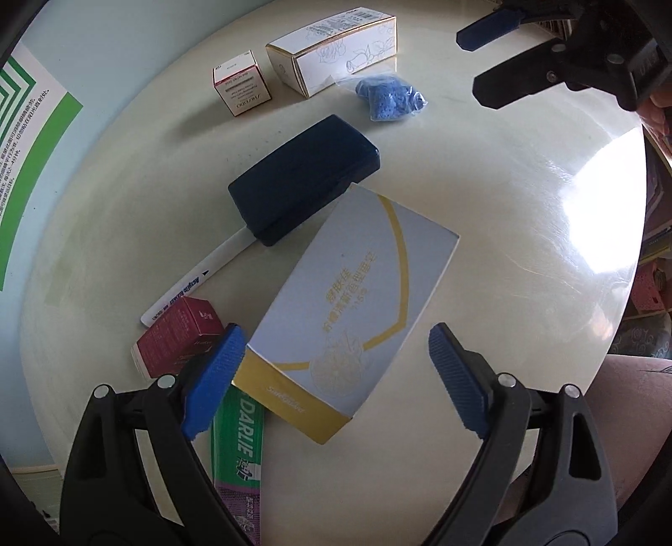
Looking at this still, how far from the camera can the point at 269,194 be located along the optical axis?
147mm

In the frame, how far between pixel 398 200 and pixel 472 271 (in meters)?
0.063

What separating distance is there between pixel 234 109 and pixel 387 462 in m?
0.294

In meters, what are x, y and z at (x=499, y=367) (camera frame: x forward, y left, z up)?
(0.122, -0.096, -0.062)

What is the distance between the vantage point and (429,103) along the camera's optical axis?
0.173 meters

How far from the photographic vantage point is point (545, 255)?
0.433 ft

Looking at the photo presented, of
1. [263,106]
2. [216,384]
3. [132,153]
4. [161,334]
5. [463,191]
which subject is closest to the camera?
[216,384]

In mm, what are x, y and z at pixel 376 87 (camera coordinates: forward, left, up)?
(156, -29, 129)

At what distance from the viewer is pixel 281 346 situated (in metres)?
0.110

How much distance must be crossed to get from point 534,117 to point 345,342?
0.824 feet

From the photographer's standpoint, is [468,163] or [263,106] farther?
[263,106]

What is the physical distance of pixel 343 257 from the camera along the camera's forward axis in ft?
0.376

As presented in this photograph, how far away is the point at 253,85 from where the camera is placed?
0.175 m

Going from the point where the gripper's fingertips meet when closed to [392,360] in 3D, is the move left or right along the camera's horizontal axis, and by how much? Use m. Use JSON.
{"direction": "right", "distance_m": 0.024}

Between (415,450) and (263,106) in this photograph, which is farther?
(263,106)

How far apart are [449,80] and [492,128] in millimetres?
67

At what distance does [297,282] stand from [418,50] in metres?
0.270

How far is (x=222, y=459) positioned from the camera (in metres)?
0.125

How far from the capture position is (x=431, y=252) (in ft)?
0.355

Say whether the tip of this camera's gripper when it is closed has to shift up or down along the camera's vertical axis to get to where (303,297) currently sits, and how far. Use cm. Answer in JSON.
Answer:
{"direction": "up", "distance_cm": 1.9}

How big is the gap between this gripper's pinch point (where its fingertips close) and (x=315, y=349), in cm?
2.5

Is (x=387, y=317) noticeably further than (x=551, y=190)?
No

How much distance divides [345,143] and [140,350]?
0.618 ft

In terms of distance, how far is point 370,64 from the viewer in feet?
0.626

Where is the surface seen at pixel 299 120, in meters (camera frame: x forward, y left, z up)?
(0.186, 0.030, 0.116)

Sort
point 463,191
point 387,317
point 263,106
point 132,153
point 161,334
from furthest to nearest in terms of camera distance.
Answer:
point 132,153, point 263,106, point 463,191, point 161,334, point 387,317

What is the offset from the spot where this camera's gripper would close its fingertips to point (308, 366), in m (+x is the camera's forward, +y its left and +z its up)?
(-0.024, 0.012, -0.010)
